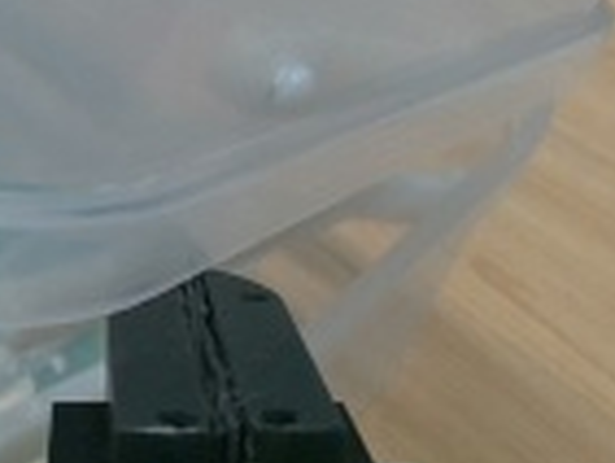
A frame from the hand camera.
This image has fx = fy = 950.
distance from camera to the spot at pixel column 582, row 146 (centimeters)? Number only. 35.4
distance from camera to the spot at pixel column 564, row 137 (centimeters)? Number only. 35.6
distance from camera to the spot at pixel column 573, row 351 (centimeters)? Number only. 29.8
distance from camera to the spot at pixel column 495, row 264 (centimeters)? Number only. 31.4
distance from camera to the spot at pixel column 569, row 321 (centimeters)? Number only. 30.4
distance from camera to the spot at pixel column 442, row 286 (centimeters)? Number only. 30.5
